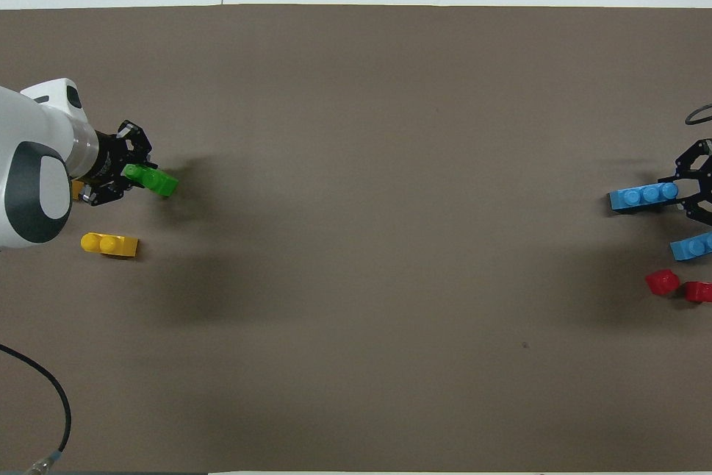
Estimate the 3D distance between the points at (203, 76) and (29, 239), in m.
0.44
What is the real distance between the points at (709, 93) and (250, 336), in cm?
89.1
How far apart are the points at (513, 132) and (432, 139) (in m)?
0.14
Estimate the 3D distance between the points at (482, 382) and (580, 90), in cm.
52.8
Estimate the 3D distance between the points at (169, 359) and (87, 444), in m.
0.18
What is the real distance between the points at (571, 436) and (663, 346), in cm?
21.2
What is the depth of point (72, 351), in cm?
83.2
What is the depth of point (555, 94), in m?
0.88
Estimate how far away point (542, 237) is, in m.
0.85
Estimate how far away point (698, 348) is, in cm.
83.5
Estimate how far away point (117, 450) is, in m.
0.81
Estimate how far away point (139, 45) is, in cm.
89.1
